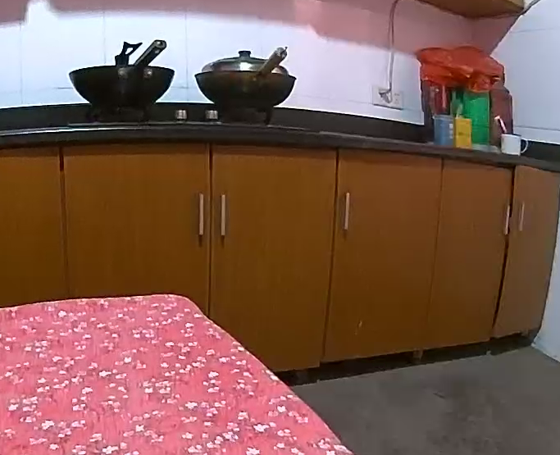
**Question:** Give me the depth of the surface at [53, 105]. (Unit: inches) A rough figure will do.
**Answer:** Approx. 63 inches.

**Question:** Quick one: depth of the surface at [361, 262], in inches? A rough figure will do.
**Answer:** Approx. 61 inches.

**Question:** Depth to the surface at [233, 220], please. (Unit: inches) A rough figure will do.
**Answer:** Approx. 53 inches.

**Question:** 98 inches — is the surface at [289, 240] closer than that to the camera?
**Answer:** Yes.

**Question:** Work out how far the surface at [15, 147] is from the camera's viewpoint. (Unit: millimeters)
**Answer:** Approx. 1080 millimeters.

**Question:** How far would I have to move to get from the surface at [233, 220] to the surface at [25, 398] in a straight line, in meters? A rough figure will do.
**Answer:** Approx. 0.96 meters.

